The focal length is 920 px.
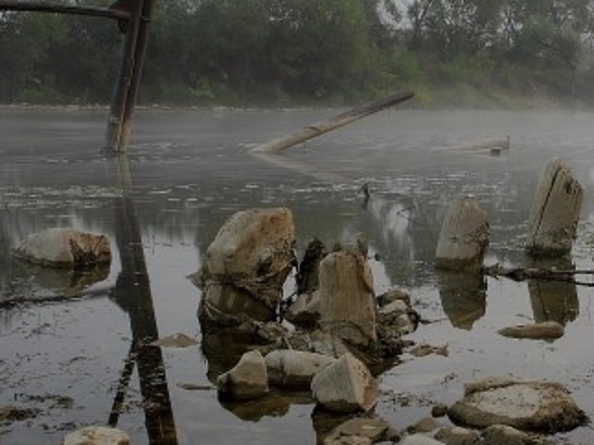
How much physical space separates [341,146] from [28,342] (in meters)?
27.3

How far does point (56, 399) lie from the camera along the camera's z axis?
20.1 feet

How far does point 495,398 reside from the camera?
5.78 metres

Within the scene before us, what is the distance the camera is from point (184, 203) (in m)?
16.6

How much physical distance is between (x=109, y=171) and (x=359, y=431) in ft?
57.4

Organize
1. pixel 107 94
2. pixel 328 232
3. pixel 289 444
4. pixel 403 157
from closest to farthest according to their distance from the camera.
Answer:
pixel 289 444, pixel 328 232, pixel 403 157, pixel 107 94

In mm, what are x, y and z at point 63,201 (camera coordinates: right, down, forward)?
(-4031, -387, 16815)

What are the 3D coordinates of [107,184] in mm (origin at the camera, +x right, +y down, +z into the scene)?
(-3833, -794, 19628)

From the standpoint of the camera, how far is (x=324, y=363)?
644cm

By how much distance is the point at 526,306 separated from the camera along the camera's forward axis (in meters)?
8.93

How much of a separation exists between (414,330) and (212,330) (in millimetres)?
1726

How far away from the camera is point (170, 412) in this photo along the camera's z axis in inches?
231

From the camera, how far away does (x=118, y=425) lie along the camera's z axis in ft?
18.6

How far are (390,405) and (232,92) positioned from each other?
2632 inches

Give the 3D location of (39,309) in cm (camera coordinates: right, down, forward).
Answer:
(-227, 78, 865)

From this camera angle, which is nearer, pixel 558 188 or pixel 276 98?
pixel 558 188

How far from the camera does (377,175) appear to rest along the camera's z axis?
889 inches

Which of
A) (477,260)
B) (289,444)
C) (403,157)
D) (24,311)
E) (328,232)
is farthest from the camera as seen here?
(403,157)

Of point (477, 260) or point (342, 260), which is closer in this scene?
point (342, 260)

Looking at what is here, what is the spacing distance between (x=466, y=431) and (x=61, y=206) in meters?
11.8

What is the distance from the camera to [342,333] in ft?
23.3

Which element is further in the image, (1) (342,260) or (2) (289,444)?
(1) (342,260)

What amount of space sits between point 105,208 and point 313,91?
203ft
